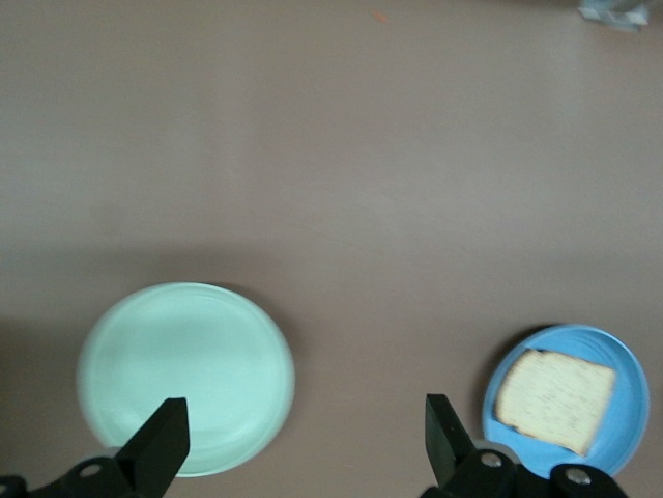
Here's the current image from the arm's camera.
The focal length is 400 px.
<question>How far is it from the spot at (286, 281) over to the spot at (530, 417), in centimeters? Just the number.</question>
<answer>31.3</answer>
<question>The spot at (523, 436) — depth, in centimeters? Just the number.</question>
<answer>46.6</answer>
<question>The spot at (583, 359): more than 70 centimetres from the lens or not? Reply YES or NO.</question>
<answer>NO.</answer>
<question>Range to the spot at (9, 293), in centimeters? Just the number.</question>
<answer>39.5</answer>
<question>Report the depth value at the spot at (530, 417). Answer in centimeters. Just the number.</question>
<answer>44.7</answer>
